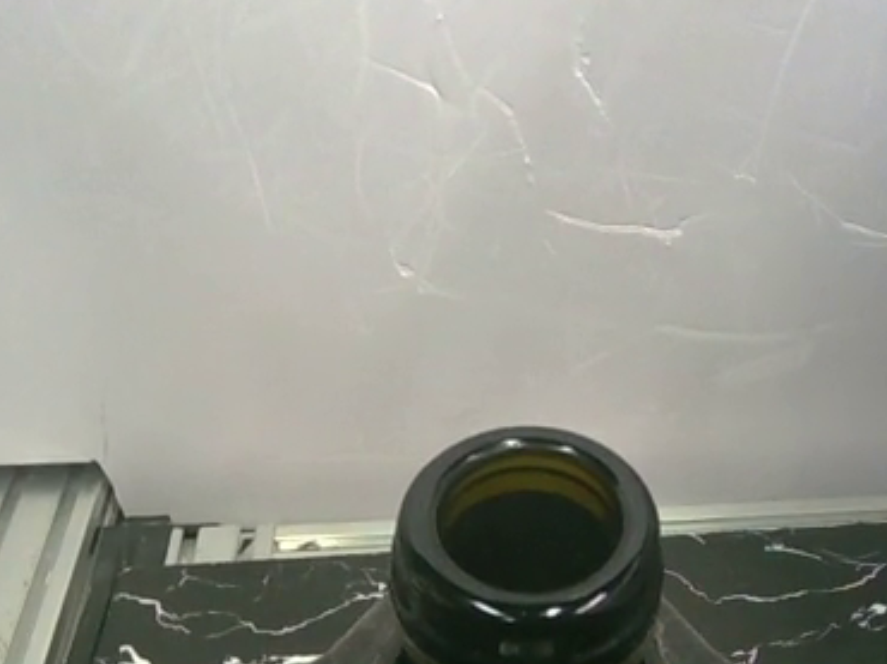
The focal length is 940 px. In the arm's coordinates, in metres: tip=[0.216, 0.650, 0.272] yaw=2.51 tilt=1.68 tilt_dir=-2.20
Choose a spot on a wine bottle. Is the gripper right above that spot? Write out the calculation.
Wine bottle: at (526, 605)
Where the gripper would land: below the picture
Gap right in the picture ≈ 0.001 m
Gap up in the picture ≈ -0.033 m (measured parallel to the ground, though from here the point appears above the landing spot)
Picture right, in the arm's axes = (cos(yaw), sin(yaw)) = (cos(2.51), sin(2.51)) = (-0.807, 0.590)
Picture up, in the arm's axes = (-sin(yaw), cos(yaw)) = (-0.590, -0.807)
Move = gap right · picture right + gap up · picture up = 0.001 · (-0.807, 0.590) + (-0.033) · (-0.590, -0.807) = (0.019, 0.027) m
New position = tip + move = (0.216, 0.650) + (0.019, 0.027) = (0.235, 0.677) m
Distance to move = √(0.019² + 0.027²) = 0.033 m
Lined up (within 0.02 m)? 0.033 ≥ 0.02, so no
